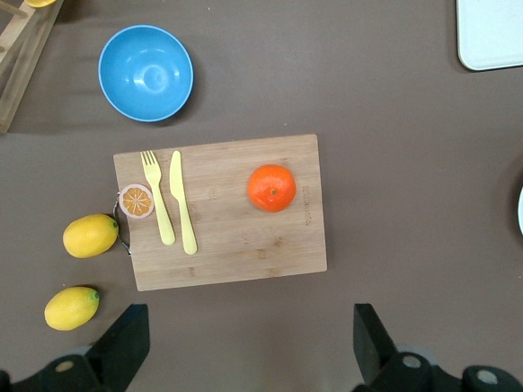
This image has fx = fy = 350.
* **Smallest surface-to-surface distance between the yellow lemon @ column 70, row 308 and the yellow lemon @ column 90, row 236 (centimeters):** 6 centimeters
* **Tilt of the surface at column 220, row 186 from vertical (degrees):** 89°
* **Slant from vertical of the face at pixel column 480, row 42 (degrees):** 90°
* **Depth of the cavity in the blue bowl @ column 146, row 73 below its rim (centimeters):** 4 centimeters
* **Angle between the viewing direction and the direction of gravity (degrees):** 12°
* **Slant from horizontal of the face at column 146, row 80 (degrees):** 9°
